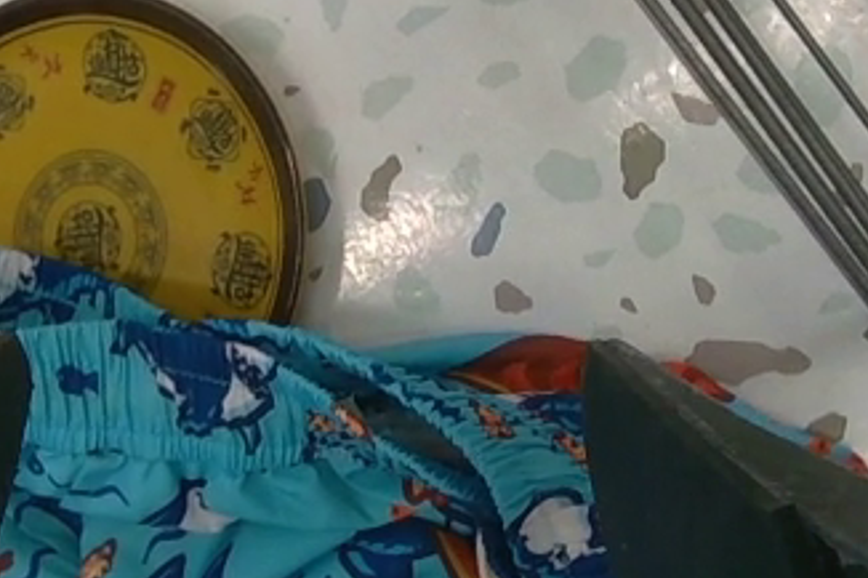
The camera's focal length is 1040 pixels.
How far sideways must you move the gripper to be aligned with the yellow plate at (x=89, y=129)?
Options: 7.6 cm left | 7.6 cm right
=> 7.6 cm left
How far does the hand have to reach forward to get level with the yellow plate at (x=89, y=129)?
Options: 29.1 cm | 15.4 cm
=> 15.4 cm
